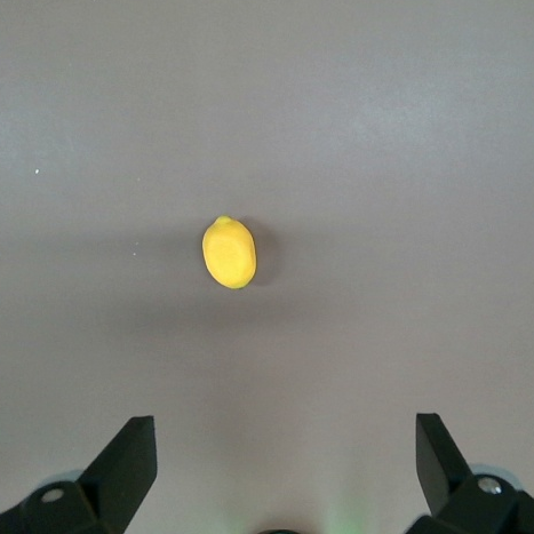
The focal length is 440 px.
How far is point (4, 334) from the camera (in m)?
0.617
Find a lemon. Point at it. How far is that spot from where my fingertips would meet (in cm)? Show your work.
Where the fingertips would meet: at (285, 422), depth ~ 16.4 cm
Lemon: at (229, 253), depth ~ 52.1 cm
Forward = object depth - fingertip depth = 52.1 - 16.4 = 35.7 cm
Right of the fingertips ~ -9.0 cm
Down from the fingertips ~ -6.9 cm
Straight-line distance = sqrt(forward**2 + right**2 + down**2) = sqrt(35.7**2 + (-9.0)**2 + (-6.9)**2) = 37.5 cm
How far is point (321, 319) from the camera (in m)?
0.599
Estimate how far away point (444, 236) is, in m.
0.569
